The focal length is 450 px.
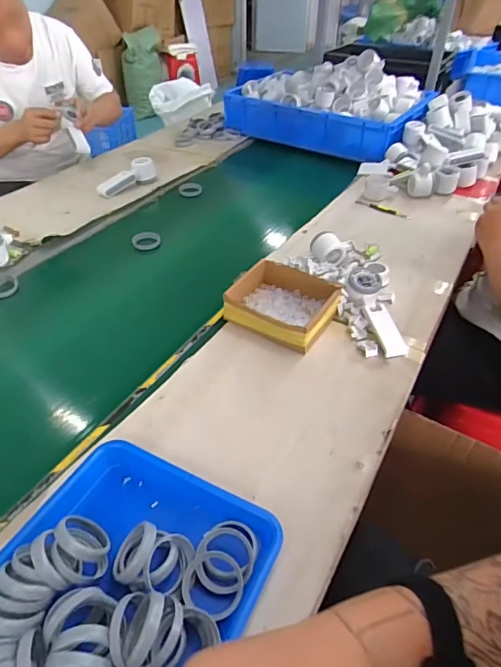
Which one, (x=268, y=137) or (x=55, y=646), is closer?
(x=55, y=646)

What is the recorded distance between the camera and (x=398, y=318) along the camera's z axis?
82.3 centimetres

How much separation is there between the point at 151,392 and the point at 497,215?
0.700 m

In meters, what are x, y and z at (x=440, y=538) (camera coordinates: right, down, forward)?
(0.415, 0.448, 0.987)

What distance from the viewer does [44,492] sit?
0.544 m

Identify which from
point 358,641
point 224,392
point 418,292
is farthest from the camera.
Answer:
point 418,292

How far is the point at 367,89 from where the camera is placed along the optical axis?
159.1cm

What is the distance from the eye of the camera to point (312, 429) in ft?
2.091

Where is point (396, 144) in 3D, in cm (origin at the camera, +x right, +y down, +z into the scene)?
(46.1, -59.8, 142.2)

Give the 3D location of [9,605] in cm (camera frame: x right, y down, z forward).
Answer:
(-21.8, 24.7, 40.9)

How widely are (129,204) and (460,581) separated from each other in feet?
3.694

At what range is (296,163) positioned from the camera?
162.3cm

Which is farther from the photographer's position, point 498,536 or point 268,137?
point 268,137

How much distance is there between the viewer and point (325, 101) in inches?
61.26

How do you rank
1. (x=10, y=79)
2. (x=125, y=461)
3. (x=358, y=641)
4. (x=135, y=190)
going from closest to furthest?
(x=358, y=641)
(x=125, y=461)
(x=135, y=190)
(x=10, y=79)

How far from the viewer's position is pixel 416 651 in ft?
0.846

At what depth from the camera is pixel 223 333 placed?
0.776 metres

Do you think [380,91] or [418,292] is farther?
[380,91]

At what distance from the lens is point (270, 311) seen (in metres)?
0.809

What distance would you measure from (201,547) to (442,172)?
120.1cm

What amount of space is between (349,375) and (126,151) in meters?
1.305

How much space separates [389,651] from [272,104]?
165.3cm

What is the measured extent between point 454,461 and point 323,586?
0.565 metres
